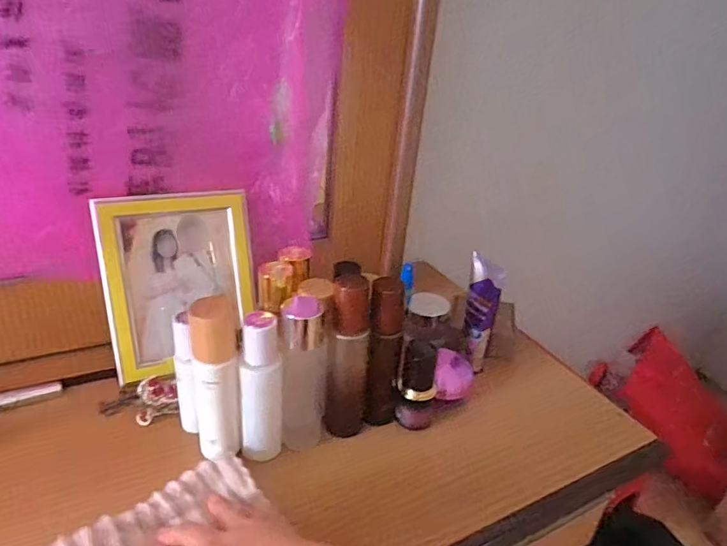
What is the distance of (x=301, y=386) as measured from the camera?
0.513 metres

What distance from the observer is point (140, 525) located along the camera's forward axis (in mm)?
421

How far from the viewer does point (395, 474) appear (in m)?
0.597

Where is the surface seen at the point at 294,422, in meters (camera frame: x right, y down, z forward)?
(-0.073, 0.159, 0.525)

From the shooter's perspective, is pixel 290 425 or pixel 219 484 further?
pixel 290 425

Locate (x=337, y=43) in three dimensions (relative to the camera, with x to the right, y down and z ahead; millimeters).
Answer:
(-32, -279, 602)

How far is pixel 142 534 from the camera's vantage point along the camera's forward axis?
41.8cm

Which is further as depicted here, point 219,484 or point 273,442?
point 273,442

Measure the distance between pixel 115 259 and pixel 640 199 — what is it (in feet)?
4.202

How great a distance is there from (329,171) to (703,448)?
1.257m

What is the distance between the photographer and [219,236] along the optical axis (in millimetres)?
611

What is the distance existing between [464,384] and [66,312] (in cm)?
49.5

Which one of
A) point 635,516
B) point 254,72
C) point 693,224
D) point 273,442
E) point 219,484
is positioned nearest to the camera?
point 219,484

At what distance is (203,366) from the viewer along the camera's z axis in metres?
0.451

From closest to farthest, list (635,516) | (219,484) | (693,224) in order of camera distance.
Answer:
1. (219,484)
2. (635,516)
3. (693,224)

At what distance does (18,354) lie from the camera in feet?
1.928

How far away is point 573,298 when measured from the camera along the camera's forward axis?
158.8cm

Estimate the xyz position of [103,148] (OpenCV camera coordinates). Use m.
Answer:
(-0.281, -0.135, 0.535)

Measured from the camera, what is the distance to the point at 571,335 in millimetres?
1612

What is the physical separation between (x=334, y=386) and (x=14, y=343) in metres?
0.386

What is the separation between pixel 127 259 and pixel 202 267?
84 mm

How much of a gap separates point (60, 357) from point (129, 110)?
1.040ft

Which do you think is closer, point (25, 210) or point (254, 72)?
point (25, 210)
